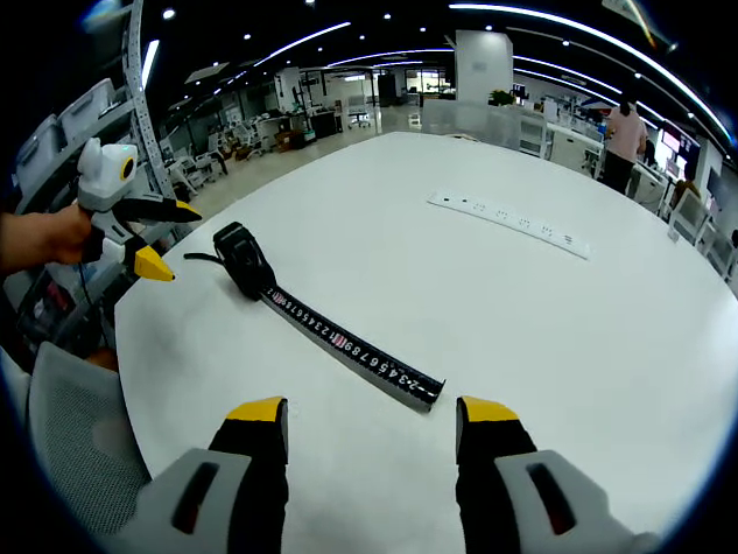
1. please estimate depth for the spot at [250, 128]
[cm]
Around 397.9 cm.
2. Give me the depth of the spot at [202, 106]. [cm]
Close to 369.7 cm.
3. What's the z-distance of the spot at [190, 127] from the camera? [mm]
Around 3682 mm.
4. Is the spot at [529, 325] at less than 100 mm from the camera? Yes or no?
no
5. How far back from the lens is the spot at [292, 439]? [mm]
About 166 mm.
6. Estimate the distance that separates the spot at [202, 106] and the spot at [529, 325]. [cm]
Somewhere around 670.6 cm.
